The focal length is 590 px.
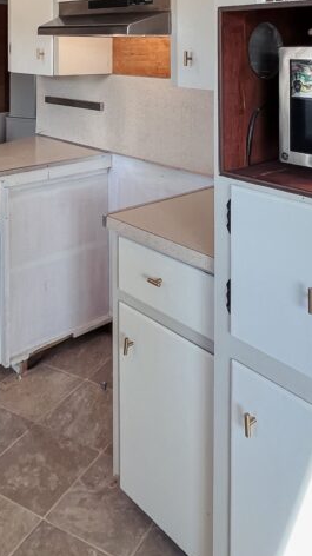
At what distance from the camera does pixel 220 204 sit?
1372 millimetres

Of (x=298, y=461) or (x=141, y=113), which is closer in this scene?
(x=298, y=461)

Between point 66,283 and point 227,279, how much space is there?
1.77m

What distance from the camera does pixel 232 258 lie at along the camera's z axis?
1.38 m

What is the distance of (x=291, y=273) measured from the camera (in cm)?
124

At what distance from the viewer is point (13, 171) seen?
266 cm

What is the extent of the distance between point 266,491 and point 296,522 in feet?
0.29

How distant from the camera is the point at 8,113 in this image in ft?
19.9

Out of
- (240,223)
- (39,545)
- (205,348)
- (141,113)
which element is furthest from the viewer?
(141,113)

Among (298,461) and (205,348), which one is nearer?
(298,461)

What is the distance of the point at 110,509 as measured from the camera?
86.0 inches

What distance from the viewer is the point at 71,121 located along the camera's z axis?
3410mm

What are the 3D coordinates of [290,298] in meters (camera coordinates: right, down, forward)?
(0.28, 0.04, 1.26)

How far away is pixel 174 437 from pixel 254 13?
1.18 metres

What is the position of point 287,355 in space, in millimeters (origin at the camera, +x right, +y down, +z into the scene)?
(280, 155, 1299)

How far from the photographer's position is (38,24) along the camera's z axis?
2.86 meters

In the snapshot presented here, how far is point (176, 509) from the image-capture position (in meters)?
1.86

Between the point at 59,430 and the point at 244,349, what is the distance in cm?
140

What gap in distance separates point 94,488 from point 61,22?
6.51 ft

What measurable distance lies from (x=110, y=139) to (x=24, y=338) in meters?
1.11

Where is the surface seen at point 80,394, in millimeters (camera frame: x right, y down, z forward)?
(-342, 506, 2853)

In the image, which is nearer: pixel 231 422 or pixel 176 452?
pixel 231 422

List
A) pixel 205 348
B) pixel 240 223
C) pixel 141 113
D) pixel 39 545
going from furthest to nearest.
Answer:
1. pixel 141 113
2. pixel 39 545
3. pixel 205 348
4. pixel 240 223
